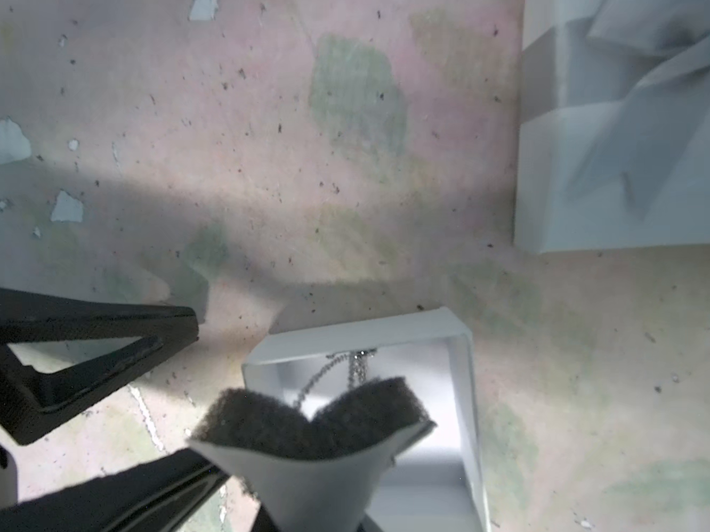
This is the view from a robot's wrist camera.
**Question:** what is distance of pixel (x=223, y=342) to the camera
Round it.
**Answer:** 14 centimeters.

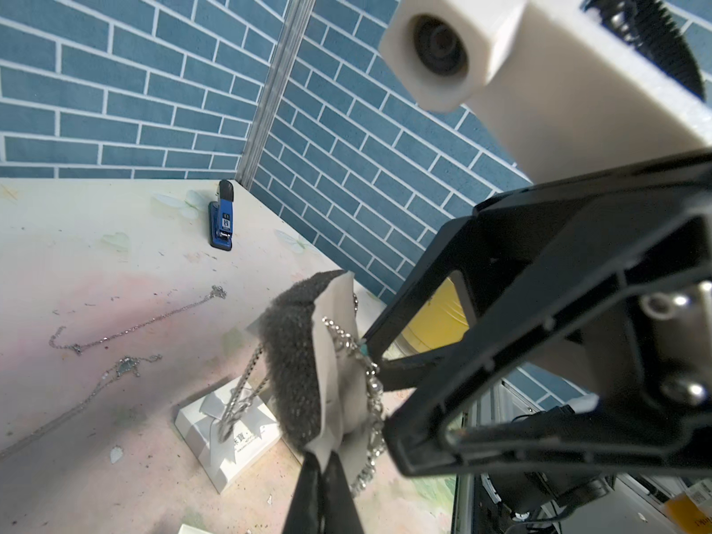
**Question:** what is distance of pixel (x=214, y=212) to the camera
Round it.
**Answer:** 53 centimeters.

